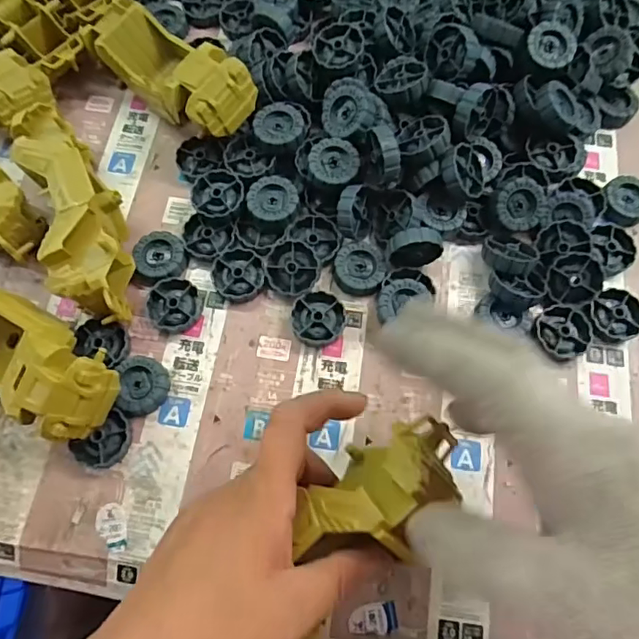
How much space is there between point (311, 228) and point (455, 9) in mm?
217

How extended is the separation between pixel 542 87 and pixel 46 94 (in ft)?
1.271

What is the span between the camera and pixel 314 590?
23.5 cm

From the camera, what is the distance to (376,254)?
38.8 centimetres

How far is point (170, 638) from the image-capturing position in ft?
0.681

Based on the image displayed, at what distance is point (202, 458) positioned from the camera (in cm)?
35.0

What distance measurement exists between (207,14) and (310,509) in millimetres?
437

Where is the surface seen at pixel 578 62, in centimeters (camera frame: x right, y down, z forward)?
(20.2, -20.0, 41.0)

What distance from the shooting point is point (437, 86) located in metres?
0.388

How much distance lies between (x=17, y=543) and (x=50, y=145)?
0.268 m

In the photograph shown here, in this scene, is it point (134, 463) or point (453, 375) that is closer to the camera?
point (453, 375)

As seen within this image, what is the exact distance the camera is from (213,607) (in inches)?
8.44

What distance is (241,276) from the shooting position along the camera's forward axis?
38.3 cm

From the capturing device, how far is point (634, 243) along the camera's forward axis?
412 mm

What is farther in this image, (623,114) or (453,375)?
(623,114)

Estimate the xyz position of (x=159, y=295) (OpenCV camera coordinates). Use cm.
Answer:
(-11.5, -1.7, 37.9)

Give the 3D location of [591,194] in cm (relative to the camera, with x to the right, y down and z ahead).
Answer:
(21.4, -9.8, 41.4)

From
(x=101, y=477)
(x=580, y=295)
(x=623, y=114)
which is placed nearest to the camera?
(x=101, y=477)

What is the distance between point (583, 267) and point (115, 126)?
38.9cm

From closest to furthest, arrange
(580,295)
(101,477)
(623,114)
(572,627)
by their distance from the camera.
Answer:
(572,627) < (101,477) < (580,295) < (623,114)

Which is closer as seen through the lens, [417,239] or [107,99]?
[417,239]

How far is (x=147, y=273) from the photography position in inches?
15.20

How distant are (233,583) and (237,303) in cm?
20.8
